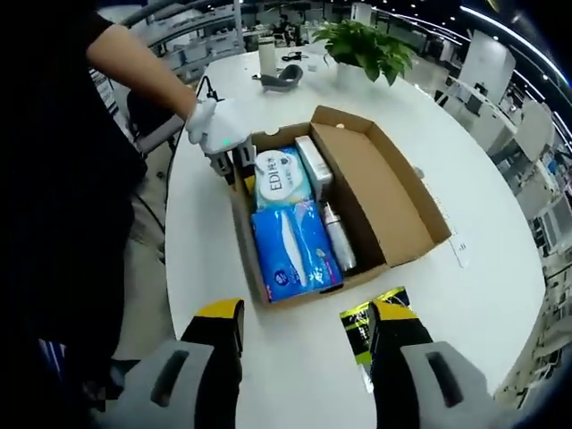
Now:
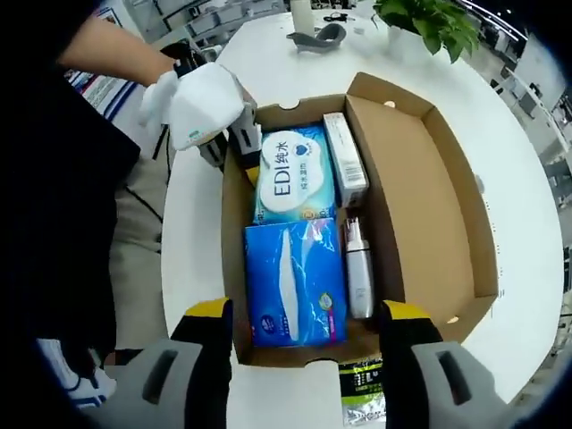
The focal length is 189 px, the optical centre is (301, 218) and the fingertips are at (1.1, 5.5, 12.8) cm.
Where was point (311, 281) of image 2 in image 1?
[307, 240]
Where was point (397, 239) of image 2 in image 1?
[363, 209]
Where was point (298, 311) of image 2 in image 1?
[302, 262]
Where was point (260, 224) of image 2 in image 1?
[262, 211]
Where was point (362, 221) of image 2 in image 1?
[331, 204]
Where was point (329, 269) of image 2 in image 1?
[317, 232]
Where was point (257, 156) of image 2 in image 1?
[253, 168]
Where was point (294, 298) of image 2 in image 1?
[297, 253]
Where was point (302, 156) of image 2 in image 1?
[285, 165]
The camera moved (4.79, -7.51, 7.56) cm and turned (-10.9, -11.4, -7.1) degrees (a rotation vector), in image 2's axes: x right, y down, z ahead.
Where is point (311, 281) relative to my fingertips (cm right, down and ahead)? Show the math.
In image 1: (307, 240)
Lens distortion: small
With the camera's turn undone = (307, 240) rotated by (10.9, 11.4, 7.1) degrees = (345, 207)
Shift in y = 207 − 281 = -74 px
Pixels from centre = 207 − 218 = -11 px
Depth = (focal length × move down − pixels from centre × move ahead) ÷ shift = (189 × (-7.51) − (-11) × 7.56) ÷ (-74) = (-1419.39 − (-83.16)) ÷ (-74) = -1336.23 ÷ (-74) = 18.1 cm
Right of the camera ≈ 1.0 cm
Down from the camera ≈ 6.3 cm
From the fingertips = (right, down, depth) − fingertips = (1.0, 6.3, 18.1) − (1.1, 5.5, 12.8) = (-0.1, 0.8, 5.3) cm
Would closing now pinch that exact spot? no
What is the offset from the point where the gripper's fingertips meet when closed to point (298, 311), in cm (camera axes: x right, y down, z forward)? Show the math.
In image 1: (302, 262)
Lens distortion: too large to triangulate
Estimated depth ≈ 16.5 cm
Right of the camera ≈ -0.2 cm
Down from the camera ≈ 8.9 cm
From the fingertips = (right, down, depth) − fingertips = (-0.2, 8.9, 16.5) − (1.1, 5.5, 12.8) = (-1.3, 3.4, 3.7) cm
Would closing now pinch that exact spot? no
